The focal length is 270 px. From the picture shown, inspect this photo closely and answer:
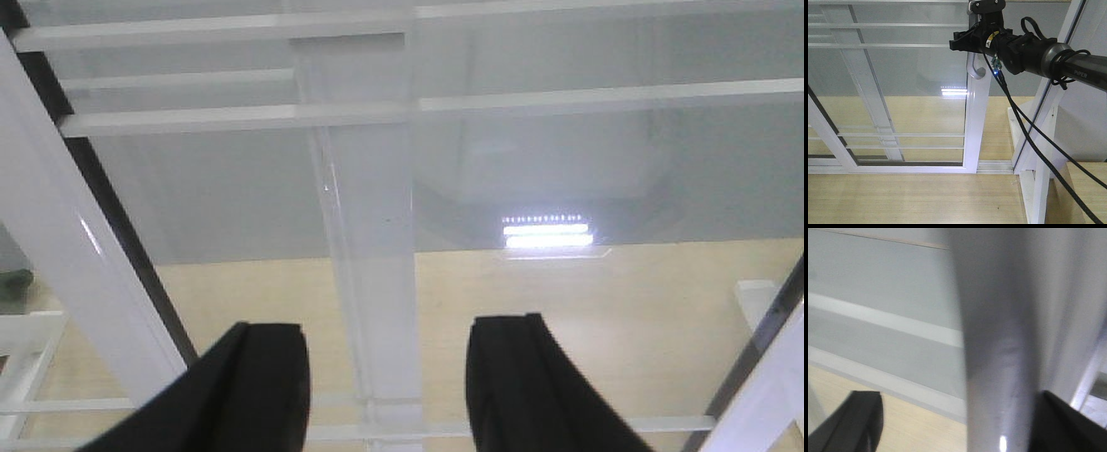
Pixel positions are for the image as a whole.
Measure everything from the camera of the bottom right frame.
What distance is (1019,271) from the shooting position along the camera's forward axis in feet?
0.320

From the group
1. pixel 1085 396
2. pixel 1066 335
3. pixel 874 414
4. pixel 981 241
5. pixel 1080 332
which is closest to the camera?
pixel 981 241

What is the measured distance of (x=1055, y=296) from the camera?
14.5 centimetres

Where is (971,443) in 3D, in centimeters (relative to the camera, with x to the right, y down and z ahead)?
(0.6, 4.2, 11.3)

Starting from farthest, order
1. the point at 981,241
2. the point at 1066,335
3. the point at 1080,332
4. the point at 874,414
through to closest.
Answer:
1. the point at 1080,332
2. the point at 1066,335
3. the point at 874,414
4. the point at 981,241

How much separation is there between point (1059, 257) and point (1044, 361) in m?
0.065

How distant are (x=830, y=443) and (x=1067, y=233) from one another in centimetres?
15.2

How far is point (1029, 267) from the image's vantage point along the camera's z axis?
0.373 ft

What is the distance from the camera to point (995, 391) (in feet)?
0.299

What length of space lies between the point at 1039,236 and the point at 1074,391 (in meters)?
0.155

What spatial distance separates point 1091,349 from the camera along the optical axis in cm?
21.8

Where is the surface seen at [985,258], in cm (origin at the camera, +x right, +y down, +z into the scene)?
(0.8, -2.4, 8.1)

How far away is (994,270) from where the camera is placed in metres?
0.084

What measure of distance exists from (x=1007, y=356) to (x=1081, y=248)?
0.361 ft

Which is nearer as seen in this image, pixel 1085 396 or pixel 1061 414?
pixel 1061 414

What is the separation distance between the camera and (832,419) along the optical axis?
93 mm

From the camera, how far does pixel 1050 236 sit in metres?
0.143

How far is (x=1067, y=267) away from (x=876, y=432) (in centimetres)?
12.5

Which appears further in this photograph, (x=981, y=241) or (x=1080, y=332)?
(x=1080, y=332)

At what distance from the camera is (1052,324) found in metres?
0.132

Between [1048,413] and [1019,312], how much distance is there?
39 mm

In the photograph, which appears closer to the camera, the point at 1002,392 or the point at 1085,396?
the point at 1002,392

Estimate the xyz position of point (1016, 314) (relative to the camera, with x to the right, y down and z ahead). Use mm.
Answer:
(19, -8, 89)
